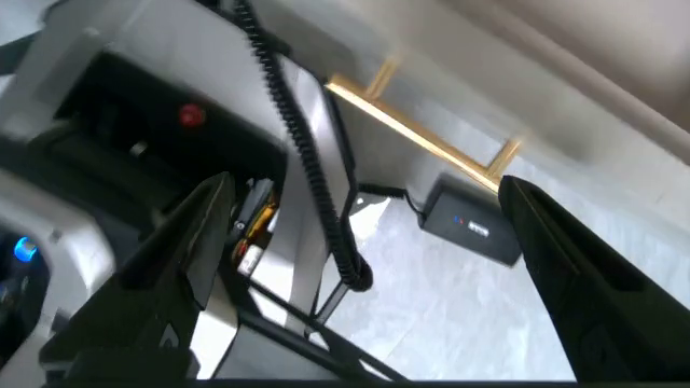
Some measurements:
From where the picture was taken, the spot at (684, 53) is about 25.9 centimeters away.
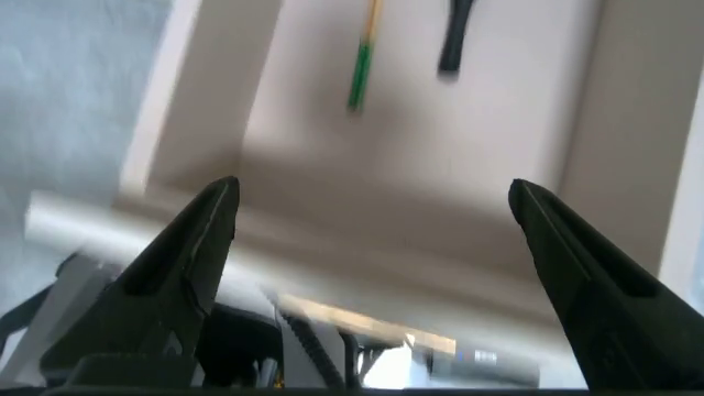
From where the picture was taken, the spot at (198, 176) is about 30.4 centimeters away.
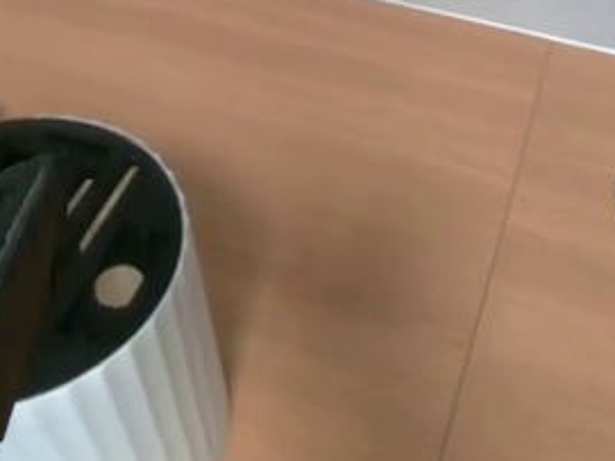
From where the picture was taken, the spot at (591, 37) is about 67.4 centimeters away.
